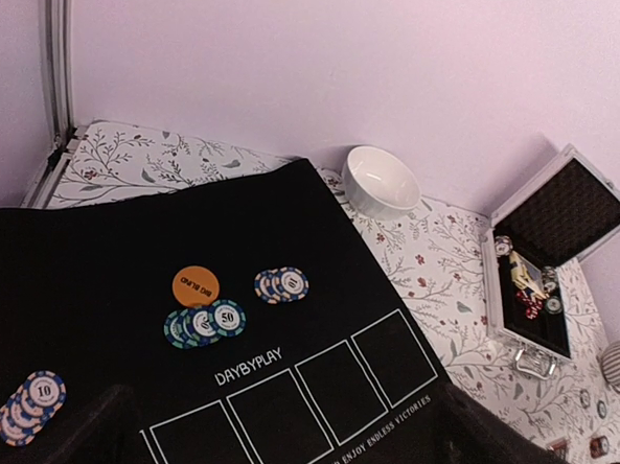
the orange chip at (196, 285) L-R distance from jaws - Left by 8.9 centimeters.
the orange chip at (196, 285) forward offset from fingertips along the gripper's pointing direction - 23.5 centimeters.
